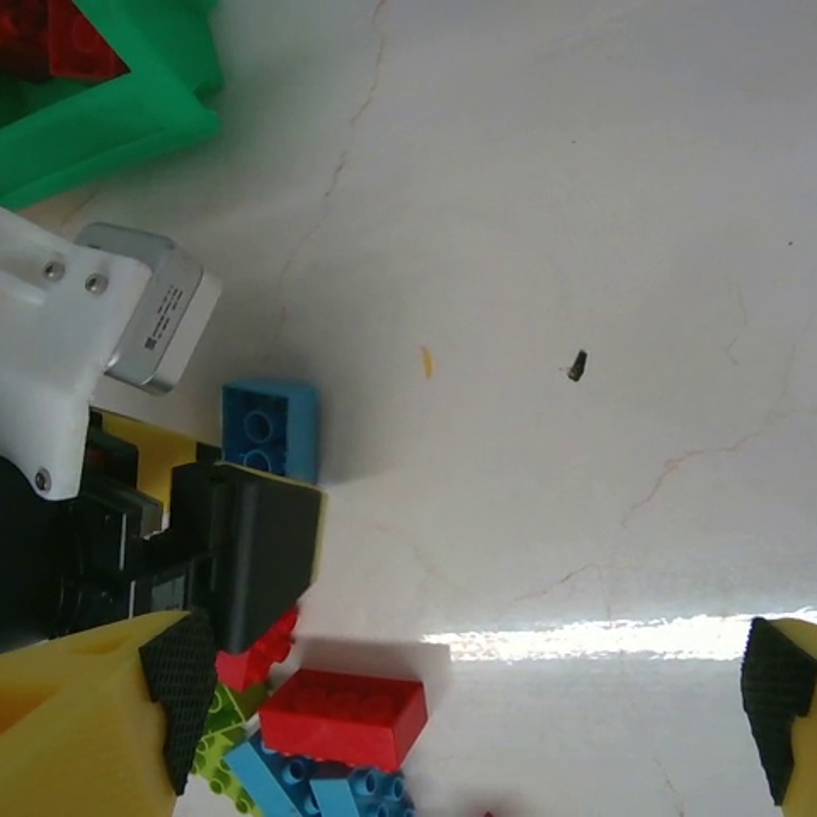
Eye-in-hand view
Prompt: Which way is the bright green bin at (84, 137) from the fingertips, left or right, and how far? Use metres.
Response: Left: 0.145 m.

Prompt: Vertically, in the tool's frame, how far is it from the tool tip's line to the bright green bin at (84, 137)? Use metres.
Response: Up: 0.052 m.

Prompt: How far forward until the jaws are level with the bright green bin at (84, 137)? Use metres.
Response: 0.192 m.

